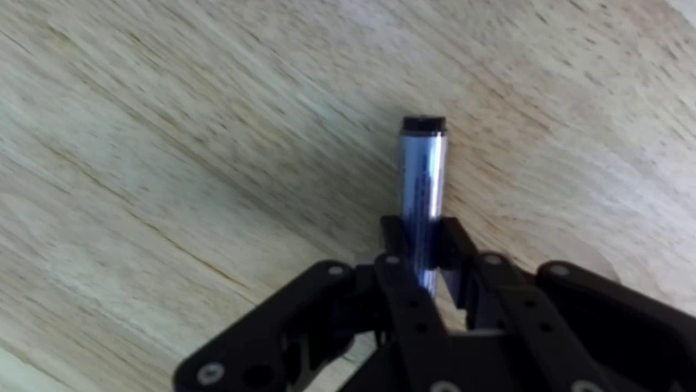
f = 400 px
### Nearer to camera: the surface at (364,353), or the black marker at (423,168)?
black marker at (423,168)

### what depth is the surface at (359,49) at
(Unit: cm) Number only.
16.0

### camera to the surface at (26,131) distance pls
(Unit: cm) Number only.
17.5

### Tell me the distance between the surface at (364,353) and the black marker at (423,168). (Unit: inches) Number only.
3.9

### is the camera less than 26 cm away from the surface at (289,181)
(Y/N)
Y

